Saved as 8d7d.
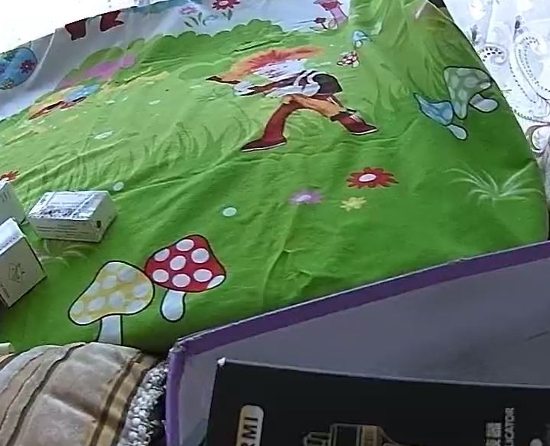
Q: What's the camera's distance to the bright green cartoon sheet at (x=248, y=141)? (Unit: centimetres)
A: around 41.8 centimetres
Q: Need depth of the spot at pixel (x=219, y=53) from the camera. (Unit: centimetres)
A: around 63.2 centimetres
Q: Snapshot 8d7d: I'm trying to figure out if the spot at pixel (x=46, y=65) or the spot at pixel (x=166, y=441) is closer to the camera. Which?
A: the spot at pixel (x=166, y=441)
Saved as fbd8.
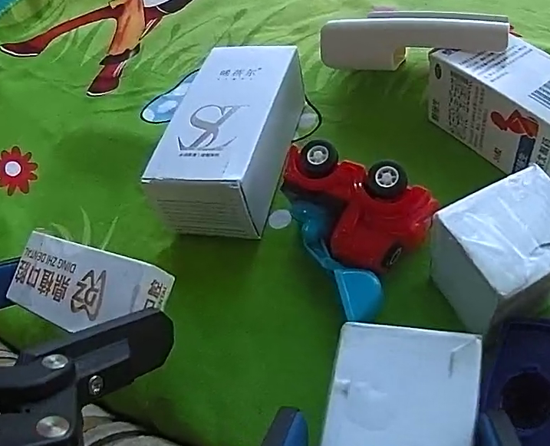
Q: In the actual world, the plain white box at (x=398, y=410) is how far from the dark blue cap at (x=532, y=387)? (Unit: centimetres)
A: around 4.3 centimetres
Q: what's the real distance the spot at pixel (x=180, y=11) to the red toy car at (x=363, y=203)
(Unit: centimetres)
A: around 25.8 centimetres
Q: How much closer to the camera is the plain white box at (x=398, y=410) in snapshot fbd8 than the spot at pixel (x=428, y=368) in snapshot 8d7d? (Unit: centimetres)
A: 21.2 centimetres
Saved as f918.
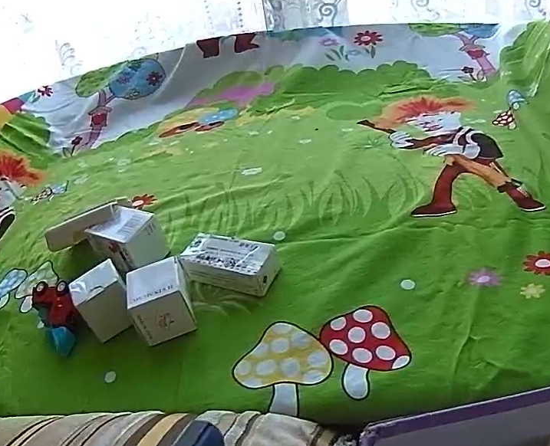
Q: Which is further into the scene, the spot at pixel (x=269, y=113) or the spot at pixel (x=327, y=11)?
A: the spot at pixel (x=327, y=11)
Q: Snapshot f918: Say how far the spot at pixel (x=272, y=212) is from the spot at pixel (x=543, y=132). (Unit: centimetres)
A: around 28.3 centimetres
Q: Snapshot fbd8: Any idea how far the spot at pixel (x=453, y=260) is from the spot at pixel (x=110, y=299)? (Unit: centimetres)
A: around 10.8 centimetres
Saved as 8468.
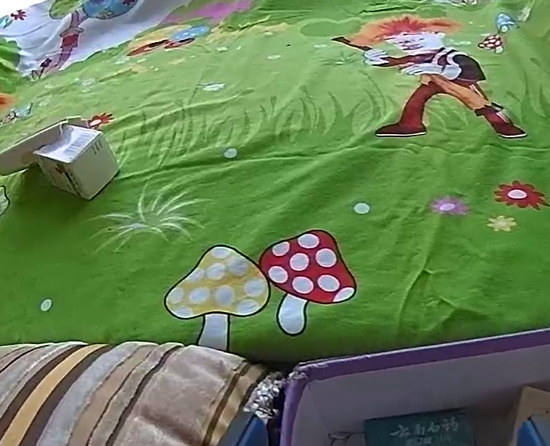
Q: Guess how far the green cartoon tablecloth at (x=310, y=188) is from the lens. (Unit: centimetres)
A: around 32.1 centimetres
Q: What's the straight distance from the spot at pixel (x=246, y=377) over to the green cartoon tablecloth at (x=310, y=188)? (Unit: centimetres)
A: around 13.8 centimetres
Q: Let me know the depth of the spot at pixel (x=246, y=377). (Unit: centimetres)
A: around 23.8 centimetres
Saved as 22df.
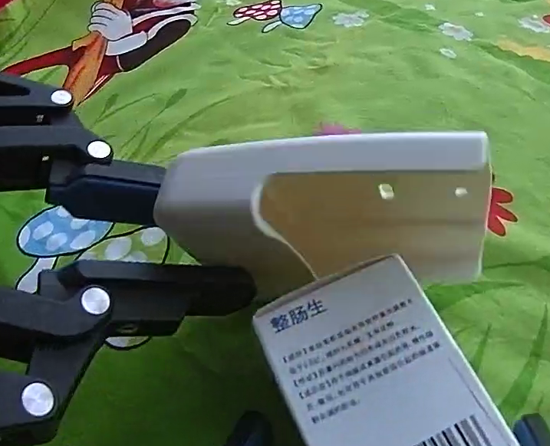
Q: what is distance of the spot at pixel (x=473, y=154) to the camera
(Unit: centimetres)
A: around 9.4 centimetres
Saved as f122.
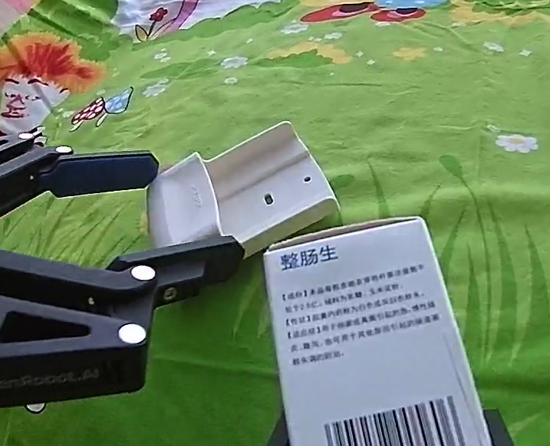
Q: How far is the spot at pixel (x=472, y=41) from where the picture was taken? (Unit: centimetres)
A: around 27.4 centimetres
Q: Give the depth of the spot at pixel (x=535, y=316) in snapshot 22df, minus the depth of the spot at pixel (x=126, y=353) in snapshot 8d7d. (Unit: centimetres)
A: -13.3 centimetres
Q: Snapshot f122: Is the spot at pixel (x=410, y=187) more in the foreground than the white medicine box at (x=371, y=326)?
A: no
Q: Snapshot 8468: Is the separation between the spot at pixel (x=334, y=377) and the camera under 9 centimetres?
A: no
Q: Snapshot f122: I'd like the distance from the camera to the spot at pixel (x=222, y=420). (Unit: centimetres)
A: around 16.9 centimetres
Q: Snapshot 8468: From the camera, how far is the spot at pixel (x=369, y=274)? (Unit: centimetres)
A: around 26.5 centimetres
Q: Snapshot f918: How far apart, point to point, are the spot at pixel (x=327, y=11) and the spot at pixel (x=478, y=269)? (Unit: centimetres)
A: around 57.9 centimetres
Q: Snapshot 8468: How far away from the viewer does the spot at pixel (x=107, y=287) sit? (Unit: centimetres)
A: around 30.2 centimetres
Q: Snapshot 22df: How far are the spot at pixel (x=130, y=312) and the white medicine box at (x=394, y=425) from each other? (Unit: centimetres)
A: around 6.8 centimetres
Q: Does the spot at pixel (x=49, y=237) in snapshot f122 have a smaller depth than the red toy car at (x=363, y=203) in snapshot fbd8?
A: no
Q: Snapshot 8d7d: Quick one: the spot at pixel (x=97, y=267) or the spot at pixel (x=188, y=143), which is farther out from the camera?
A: the spot at pixel (x=188, y=143)
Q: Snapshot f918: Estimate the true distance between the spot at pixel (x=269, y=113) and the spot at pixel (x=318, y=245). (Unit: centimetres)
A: around 29.4 centimetres
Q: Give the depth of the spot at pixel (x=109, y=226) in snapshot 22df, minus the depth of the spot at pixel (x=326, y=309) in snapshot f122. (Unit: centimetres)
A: 9.8 centimetres
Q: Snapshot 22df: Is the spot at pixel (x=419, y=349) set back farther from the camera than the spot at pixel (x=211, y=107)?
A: no
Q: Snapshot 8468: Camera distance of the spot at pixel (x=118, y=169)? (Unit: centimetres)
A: around 38.8 centimetres
